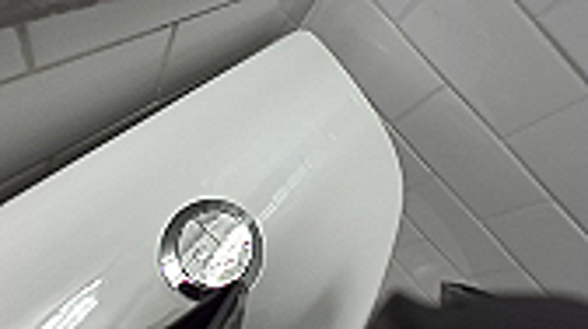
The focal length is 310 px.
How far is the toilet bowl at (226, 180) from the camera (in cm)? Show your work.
Real size ~ 29.5 cm
Opposite edges: (47, 180), (400, 180)
Size in pixels = 400 - 47 = 353 px
Depth = focal length * real size / size in pixels = 310 * 29.5 / 353 = 25.9 cm
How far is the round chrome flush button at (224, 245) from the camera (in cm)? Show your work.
Real size ~ 6.7 cm
Opposite edges: (162, 245), (260, 245)
Size in pixels = 260 - 162 = 98 px
Depth = focal length * real size / size in pixels = 310 * 6.7 / 98 = 21.2 cm
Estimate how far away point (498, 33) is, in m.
0.30
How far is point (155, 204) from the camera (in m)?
0.21
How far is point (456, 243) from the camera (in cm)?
45.8
